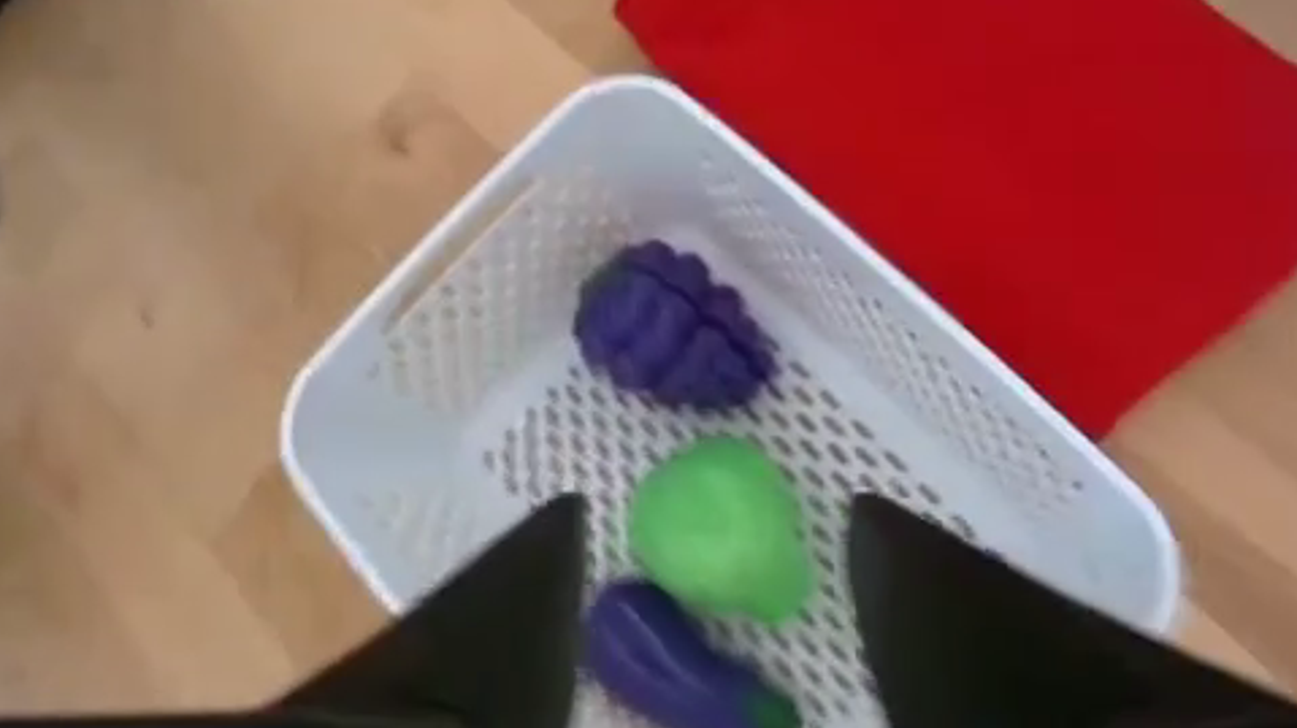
In reality, the green ball is 51 mm wide.
